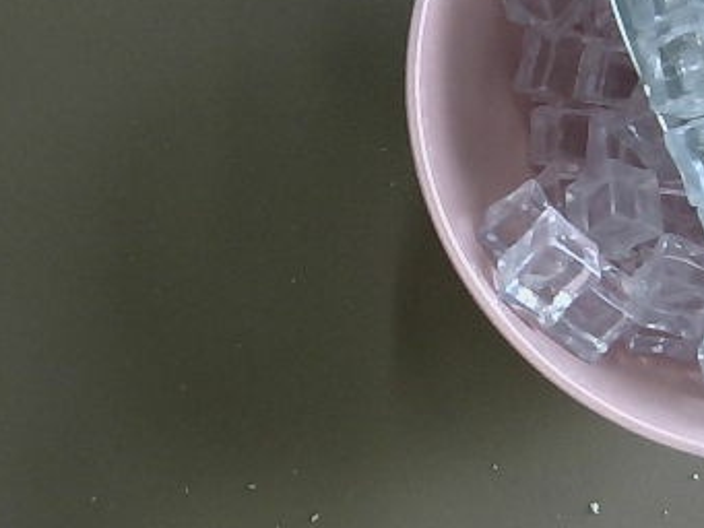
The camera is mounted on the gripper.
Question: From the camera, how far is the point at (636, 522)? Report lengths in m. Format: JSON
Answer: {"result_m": 0.334}

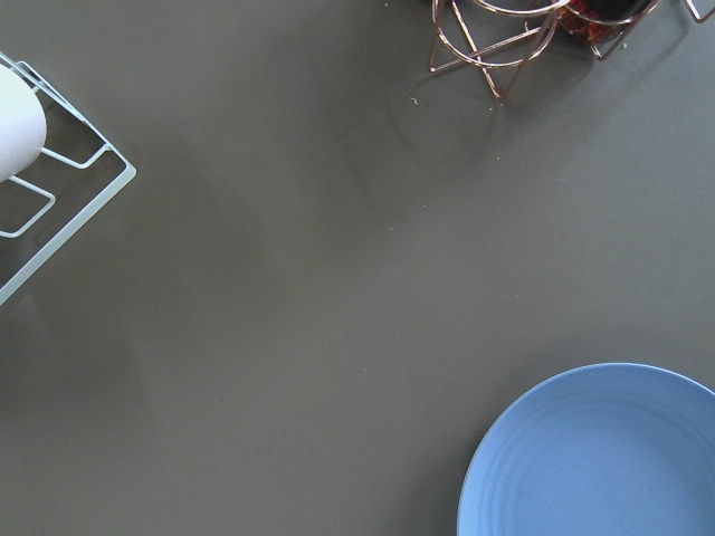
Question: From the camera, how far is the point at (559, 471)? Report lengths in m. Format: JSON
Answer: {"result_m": 0.368}

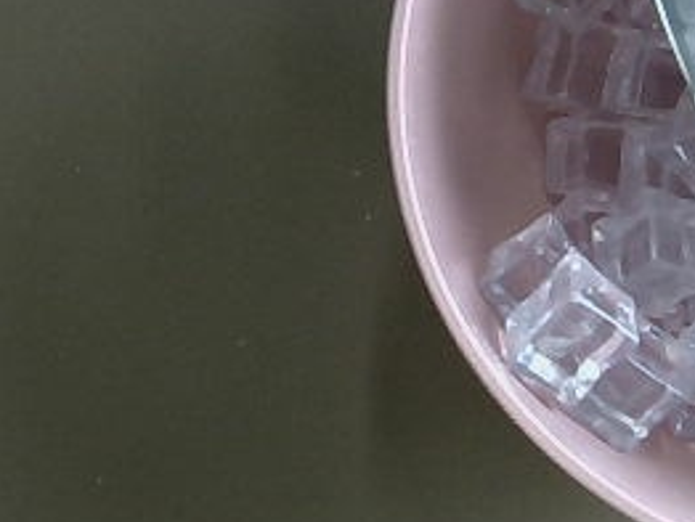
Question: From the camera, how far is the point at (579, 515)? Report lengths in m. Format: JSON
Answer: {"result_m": 0.336}

